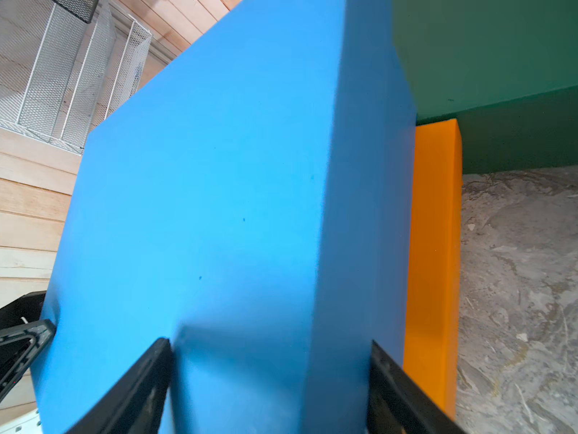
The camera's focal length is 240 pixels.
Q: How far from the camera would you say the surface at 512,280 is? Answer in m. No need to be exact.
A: 0.22
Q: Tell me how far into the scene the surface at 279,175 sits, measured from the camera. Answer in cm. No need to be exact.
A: 8
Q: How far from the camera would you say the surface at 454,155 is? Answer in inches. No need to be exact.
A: 6
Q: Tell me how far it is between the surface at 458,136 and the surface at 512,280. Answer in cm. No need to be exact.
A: 13
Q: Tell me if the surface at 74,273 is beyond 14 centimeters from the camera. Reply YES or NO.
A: YES
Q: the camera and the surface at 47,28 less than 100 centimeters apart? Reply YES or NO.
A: YES
